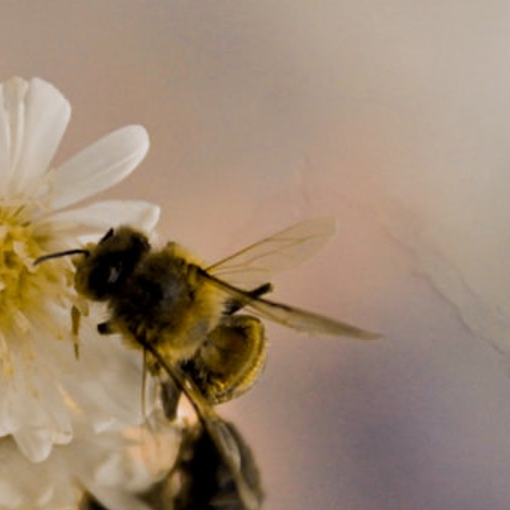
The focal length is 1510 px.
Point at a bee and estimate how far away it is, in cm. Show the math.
Position in the image: (200, 315)
Edges: (41, 258), (372, 339)
Size in pixels = sqrt((372 - 41)^2 + (339 - 258)^2) = 341 px
Actual size ≈ 1.6 cm
Distance from the camera = focal length * actual size / size in pixels = 1510 * 1.6 / 341 = 7.1 cm
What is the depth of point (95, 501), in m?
0.076
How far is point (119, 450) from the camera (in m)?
0.077
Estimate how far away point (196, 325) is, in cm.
7.0
